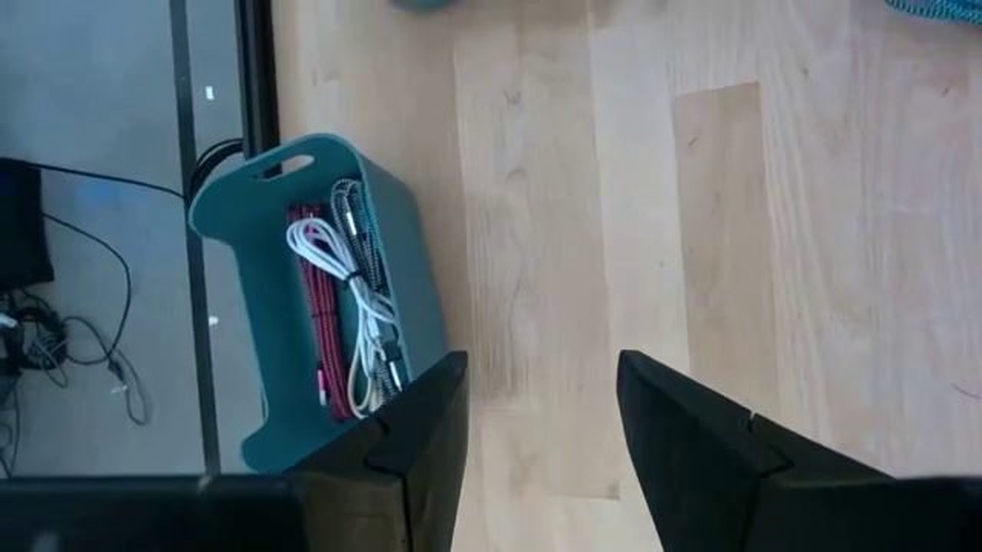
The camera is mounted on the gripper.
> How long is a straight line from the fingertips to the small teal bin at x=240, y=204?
About 0.311 m
